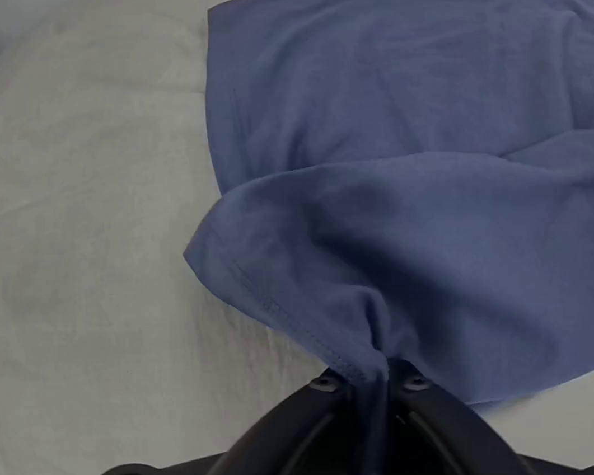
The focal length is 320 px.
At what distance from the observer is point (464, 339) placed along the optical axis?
115 mm

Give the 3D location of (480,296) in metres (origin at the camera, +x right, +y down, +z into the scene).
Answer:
(0.075, 0.026, 0.116)

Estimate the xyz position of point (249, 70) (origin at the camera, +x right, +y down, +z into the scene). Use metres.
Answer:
(-0.036, -0.113, 0.199)

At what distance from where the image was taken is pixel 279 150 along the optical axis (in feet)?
0.546

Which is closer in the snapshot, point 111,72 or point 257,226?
point 257,226

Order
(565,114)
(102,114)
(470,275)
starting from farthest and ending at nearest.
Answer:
(102,114), (565,114), (470,275)

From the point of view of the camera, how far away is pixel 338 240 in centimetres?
13.2

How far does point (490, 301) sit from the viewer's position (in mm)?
115

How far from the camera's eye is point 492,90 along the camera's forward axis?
0.158 metres

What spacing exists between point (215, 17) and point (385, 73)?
17.9 centimetres

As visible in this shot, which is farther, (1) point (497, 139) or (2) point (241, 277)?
(1) point (497, 139)

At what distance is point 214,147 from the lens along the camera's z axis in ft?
0.585

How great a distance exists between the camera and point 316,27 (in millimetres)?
211

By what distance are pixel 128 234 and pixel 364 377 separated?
0.147 metres

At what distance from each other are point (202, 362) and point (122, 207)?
10.5 centimetres

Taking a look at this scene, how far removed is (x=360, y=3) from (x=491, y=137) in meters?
0.174

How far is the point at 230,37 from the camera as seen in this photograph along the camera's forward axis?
0.225 metres

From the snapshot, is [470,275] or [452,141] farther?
[452,141]

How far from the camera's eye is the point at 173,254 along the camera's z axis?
158 mm

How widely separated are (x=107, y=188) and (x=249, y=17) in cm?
18.0

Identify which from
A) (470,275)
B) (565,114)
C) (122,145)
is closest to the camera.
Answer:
(470,275)

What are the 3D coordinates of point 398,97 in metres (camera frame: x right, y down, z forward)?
(0.056, -0.082, 0.167)

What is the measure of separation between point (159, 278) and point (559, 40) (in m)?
0.333
